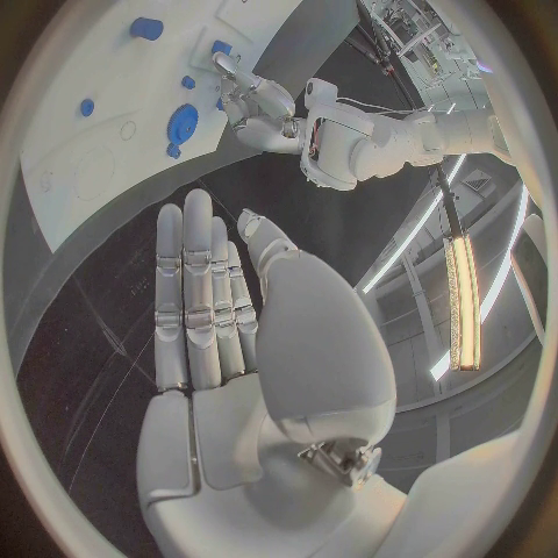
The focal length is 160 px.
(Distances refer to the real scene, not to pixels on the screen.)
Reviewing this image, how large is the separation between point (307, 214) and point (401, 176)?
31.64 inches

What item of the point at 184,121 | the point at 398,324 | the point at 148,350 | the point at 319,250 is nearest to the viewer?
the point at 184,121

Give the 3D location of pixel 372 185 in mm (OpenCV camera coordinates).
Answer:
(696, -529, 906)

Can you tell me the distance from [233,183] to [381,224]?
3.631ft

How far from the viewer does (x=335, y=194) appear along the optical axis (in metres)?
0.95

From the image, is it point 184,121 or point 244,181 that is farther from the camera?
point 244,181

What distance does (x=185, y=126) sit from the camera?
0.615ft

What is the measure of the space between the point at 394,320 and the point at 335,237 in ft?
7.32

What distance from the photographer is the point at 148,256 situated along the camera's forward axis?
58.9cm

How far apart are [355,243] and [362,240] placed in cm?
6.3

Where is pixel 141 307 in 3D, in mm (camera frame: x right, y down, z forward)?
(-583, 101, 540)

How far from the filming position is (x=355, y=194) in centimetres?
93.7

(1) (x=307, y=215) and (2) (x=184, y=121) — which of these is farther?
(1) (x=307, y=215)

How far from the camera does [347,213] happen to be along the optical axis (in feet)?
3.29

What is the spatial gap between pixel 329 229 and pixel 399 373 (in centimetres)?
239.5

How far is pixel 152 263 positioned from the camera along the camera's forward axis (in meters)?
0.60

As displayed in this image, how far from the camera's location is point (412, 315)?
2038 mm

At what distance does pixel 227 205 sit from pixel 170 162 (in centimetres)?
73.7

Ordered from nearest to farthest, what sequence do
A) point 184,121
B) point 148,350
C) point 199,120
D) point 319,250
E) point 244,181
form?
point 184,121, point 199,120, point 148,350, point 244,181, point 319,250

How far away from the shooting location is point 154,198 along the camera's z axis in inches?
10.32

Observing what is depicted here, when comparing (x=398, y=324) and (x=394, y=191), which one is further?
(x=398, y=324)

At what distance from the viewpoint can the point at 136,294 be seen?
0.53m

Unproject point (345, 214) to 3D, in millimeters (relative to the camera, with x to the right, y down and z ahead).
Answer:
(507, -364, 1005)
